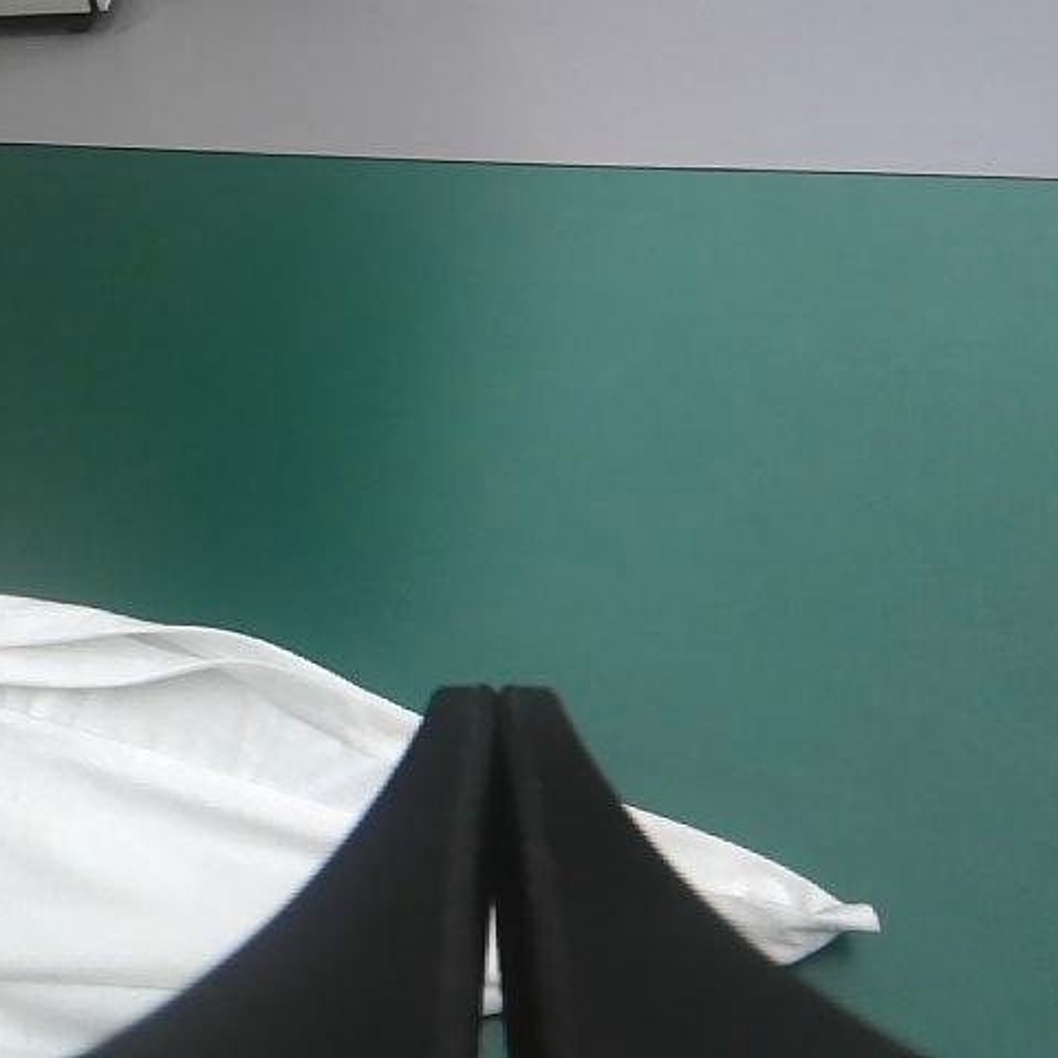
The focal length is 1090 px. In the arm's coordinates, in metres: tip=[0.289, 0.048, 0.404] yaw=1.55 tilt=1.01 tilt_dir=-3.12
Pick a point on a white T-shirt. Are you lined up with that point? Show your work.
White T-shirt: at (67, 816)
Spot straight below the gripper: below the picture
Error right in the picture ≈ -0.190 m
Error up in the picture ≈ 0.110 m
Picture right, in the arm's axes = (cos(yaw), sin(yaw)) = (cos(1.55), sin(1.55)) = (0.021, 1.000)
Picture up, in the arm's axes = (-sin(yaw), cos(yaw)) = (-1.000, 0.021)
Move = error right × picture right + error up × picture up = -0.190 × (0.021, 1.000) + 0.110 × (-1.000, 0.021) = (-0.114, -0.188) m
New position = tip + move = (0.289, 0.048) + (-0.114, -0.188) = (0.175, -0.140) m
Distance to move = √((-0.114)² + (-0.188)²) = 0.220 m
Lined up (within 0.02 m)? 0.220 ≥ 0.02, so no
